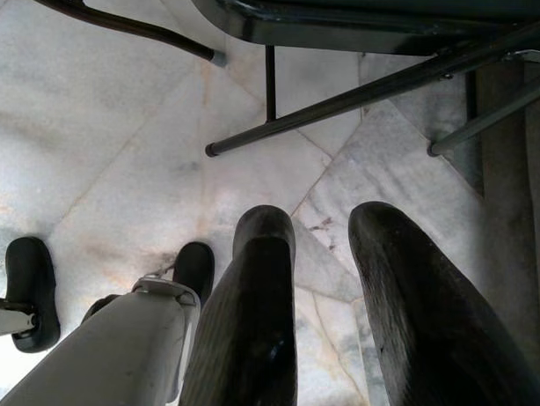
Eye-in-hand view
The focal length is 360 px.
The camera is separated from pixel column 329, row 365 by 27 in.
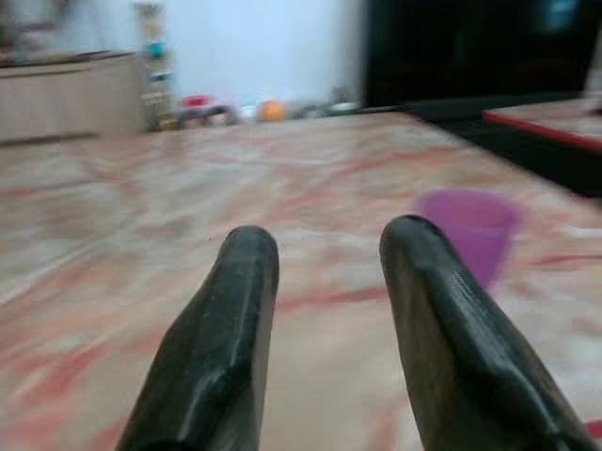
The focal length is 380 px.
The camera is separated from pixel column 270, row 225 by 18 in.
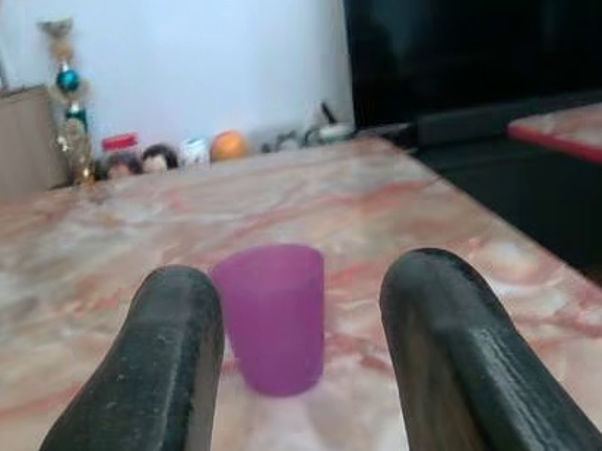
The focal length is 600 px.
The camera is separated from pixel column 330, row 412 by 14 in.
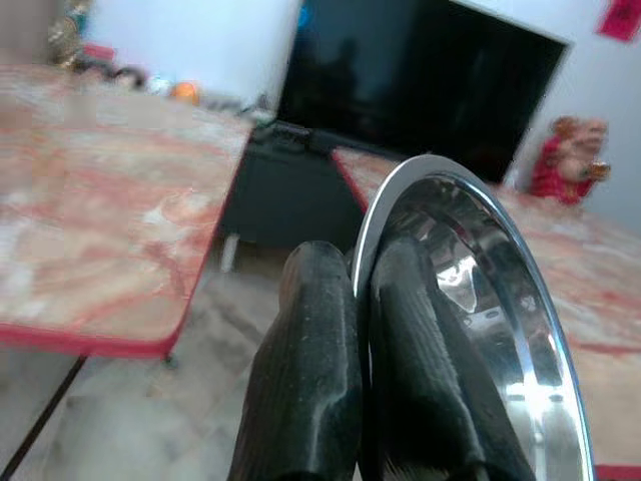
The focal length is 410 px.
The camera is separated from pixel column 400, row 273 by 3 in.
